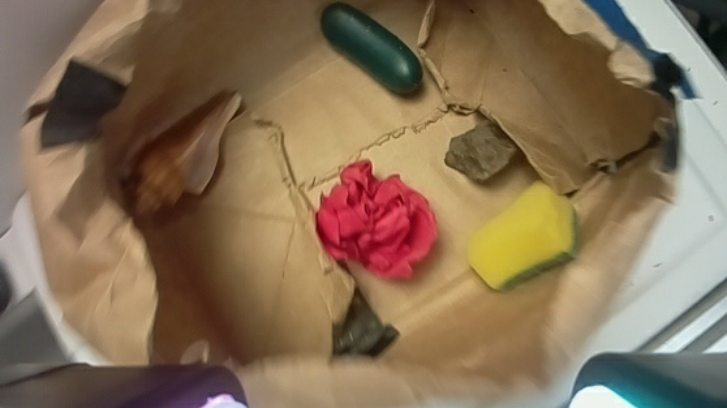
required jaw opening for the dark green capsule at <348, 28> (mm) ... 26
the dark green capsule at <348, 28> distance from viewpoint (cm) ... 25.5
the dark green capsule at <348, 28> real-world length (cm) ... 7.4
